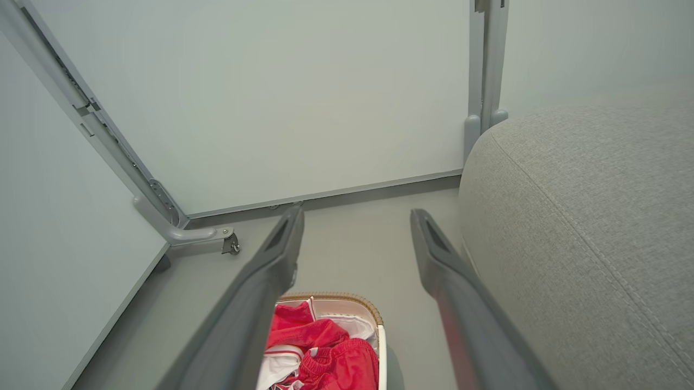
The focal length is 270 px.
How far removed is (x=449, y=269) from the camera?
0.265 feet

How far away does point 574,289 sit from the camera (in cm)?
23.1

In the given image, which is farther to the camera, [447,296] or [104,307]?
[104,307]

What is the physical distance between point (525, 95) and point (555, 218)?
1.695 feet

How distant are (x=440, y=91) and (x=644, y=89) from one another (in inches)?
14.40

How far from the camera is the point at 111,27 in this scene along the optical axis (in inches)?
23.01

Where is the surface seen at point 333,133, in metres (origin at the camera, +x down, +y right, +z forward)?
(-0.167, -0.036, 0.731)

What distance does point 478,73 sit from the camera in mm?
629

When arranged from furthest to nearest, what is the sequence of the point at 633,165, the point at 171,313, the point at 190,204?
the point at 190,204
the point at 171,313
the point at 633,165

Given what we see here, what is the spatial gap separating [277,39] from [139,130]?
48.6cm

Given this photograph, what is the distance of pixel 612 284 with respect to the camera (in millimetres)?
208

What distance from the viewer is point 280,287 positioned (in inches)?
3.41

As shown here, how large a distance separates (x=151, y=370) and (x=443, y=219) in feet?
2.610

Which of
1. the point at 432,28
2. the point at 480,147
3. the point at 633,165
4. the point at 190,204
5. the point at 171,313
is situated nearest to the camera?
the point at 633,165

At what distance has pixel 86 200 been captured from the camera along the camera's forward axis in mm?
609

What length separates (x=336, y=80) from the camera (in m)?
0.650

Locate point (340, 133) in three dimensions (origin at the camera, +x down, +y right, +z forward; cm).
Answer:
(-16.7, -1.8, 73.0)

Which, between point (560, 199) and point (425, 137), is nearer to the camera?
point (560, 199)

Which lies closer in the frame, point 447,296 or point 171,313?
point 447,296

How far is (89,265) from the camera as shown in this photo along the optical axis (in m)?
0.592

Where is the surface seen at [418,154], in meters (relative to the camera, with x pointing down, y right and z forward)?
(-0.113, 0.203, 0.758)

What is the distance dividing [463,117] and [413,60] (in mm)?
199

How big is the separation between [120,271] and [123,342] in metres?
0.188
